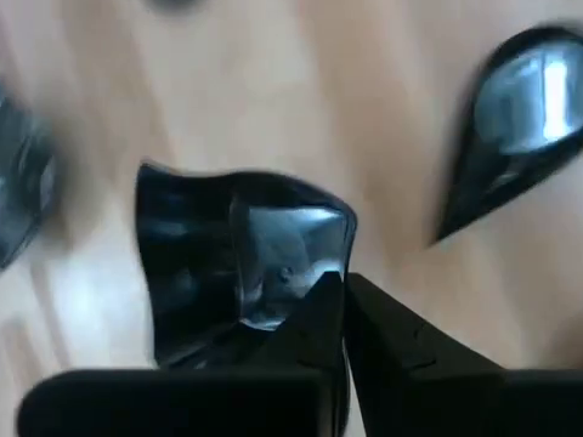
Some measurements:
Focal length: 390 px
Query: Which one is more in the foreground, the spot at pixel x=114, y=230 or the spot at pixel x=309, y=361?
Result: spot at pixel x=309, y=361
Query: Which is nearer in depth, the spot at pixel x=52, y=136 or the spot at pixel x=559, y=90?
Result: spot at pixel x=559, y=90
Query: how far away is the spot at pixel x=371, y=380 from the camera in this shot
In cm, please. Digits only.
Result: 7.7
